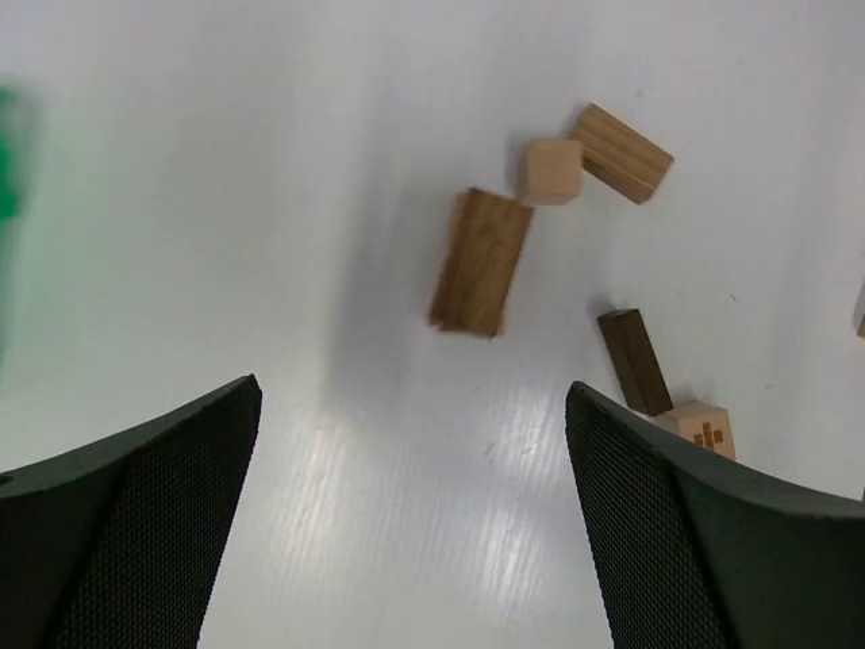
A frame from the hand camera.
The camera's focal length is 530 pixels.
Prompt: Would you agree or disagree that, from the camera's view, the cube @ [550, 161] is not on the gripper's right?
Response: Disagree.

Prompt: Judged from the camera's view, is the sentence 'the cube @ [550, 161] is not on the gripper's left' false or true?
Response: True.

